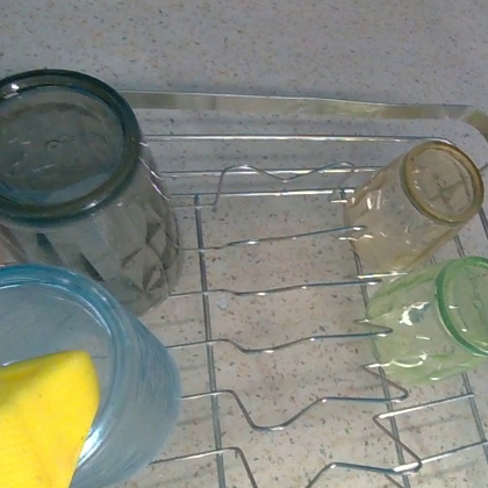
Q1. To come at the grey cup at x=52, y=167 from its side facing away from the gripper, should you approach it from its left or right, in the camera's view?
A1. Left

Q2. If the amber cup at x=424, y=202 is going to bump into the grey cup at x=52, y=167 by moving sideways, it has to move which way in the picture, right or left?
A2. Left

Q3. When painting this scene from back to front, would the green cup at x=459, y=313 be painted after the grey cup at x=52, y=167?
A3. No

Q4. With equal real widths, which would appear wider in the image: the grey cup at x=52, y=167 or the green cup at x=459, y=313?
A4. The grey cup

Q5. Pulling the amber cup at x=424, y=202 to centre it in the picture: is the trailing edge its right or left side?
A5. Right

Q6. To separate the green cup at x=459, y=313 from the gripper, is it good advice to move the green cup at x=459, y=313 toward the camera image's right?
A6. Yes

